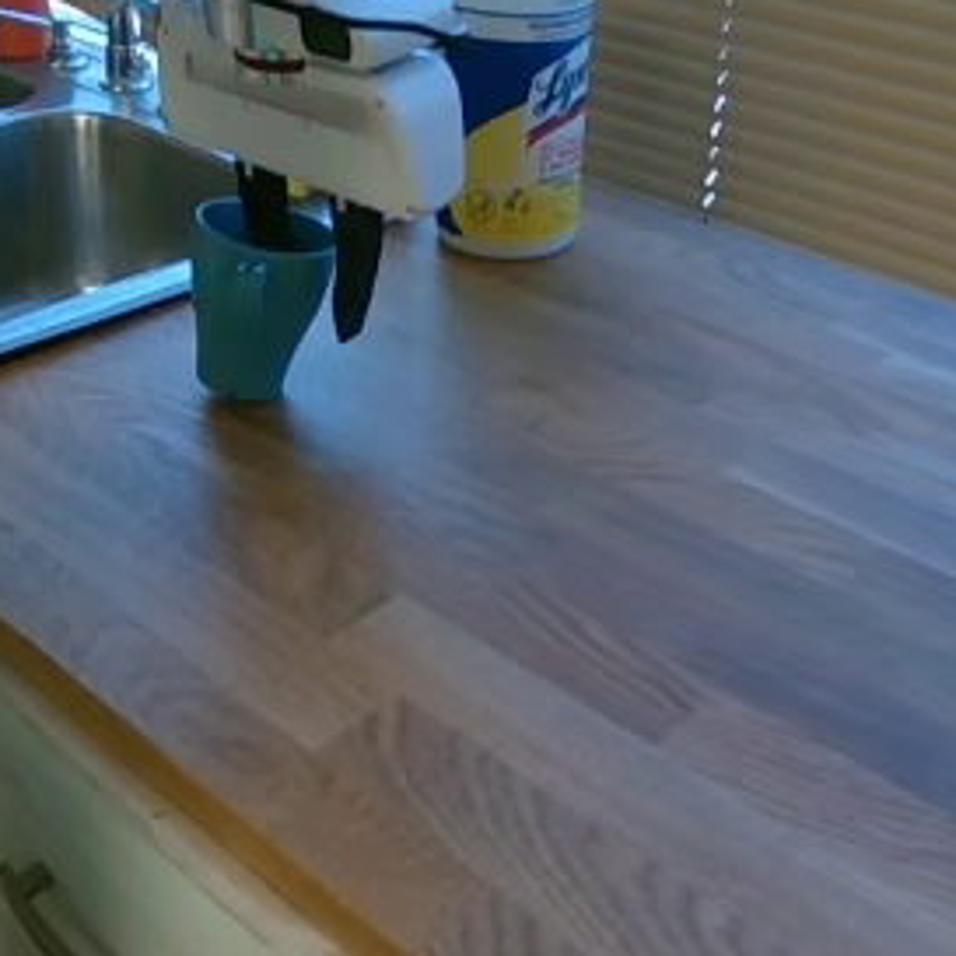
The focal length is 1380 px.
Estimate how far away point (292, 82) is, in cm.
69.7
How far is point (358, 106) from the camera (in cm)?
67.1
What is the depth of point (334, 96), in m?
0.680
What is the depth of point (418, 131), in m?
0.650
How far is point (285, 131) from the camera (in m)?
0.715
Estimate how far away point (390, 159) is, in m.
0.669
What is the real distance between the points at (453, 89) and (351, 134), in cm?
5.6
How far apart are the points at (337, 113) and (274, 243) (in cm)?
11.5
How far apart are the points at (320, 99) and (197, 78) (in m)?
0.095
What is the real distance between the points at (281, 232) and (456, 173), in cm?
14.1
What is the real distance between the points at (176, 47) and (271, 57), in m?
0.091
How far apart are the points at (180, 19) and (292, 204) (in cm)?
11.5
